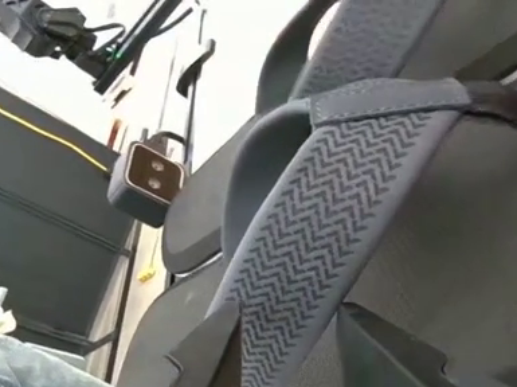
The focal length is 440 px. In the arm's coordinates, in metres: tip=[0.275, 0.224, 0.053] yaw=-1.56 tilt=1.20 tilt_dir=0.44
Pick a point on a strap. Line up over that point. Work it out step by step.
Strap: at (380, 121)
Where the gripper would land: (288, 317)
Error right in the picture ≈ 0.040 m
Error up in the picture ≈ 0.032 m
Picture right, in the arm's axes = (cos(yaw), sin(yaw)) = (cos(-1.56), sin(-1.56)) = (0.011, -1.000)
Picture up, in the arm's axes = (-sin(yaw), cos(yaw)) = (1.000, 0.011)
Move = error right · picture right + error up · picture up = 0.040 · (0.011, -1.000) + 0.032 · (1.000, 0.011) = (0.032, -0.040) m
Goal = tip + move = (0.275, 0.224) + (0.032, -0.040) = (0.307, 0.184) m
Distance to move = √(0.032² + (-0.040)²) = 0.051 m
Lined up before the move (within 0.02 m)? 0.051 ≥ 0.02, so no
